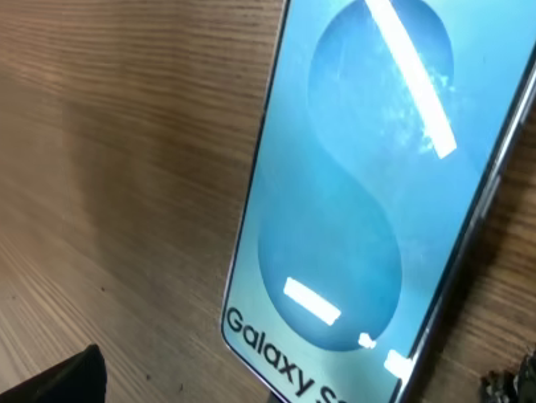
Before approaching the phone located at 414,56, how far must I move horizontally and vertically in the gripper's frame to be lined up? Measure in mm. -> Move 23 millimetres right and 64 millimetres up.
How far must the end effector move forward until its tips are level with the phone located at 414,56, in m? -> Looks like 0.028 metres.
